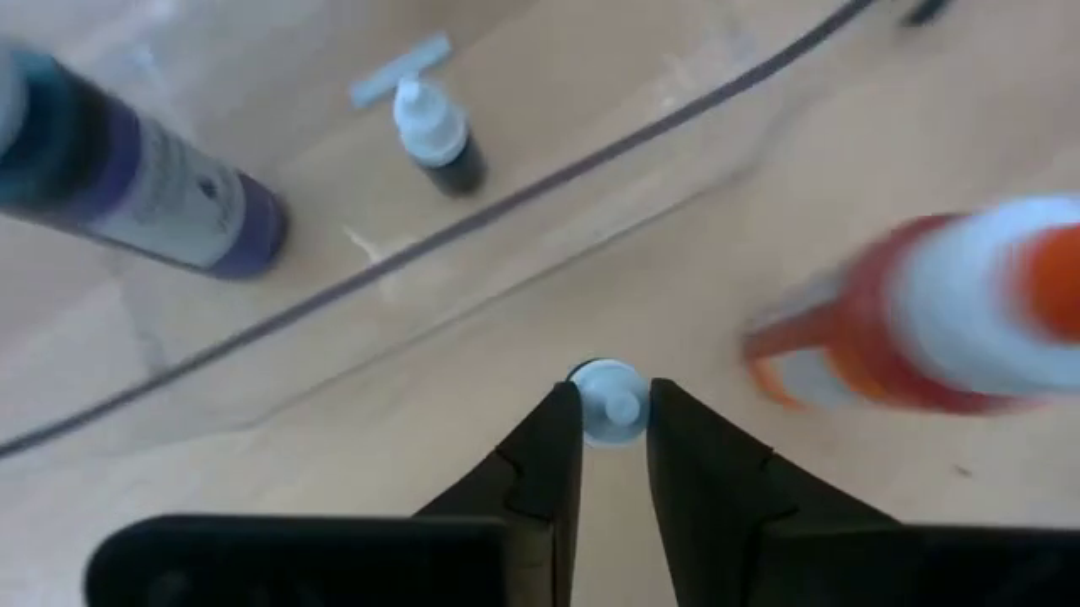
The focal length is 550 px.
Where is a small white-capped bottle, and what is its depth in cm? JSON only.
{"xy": [606, 405], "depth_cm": 10.0}
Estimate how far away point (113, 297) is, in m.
0.188
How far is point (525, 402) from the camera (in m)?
0.172
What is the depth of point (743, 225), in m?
0.177
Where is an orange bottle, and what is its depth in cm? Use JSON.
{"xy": [945, 329], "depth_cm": 7.9}
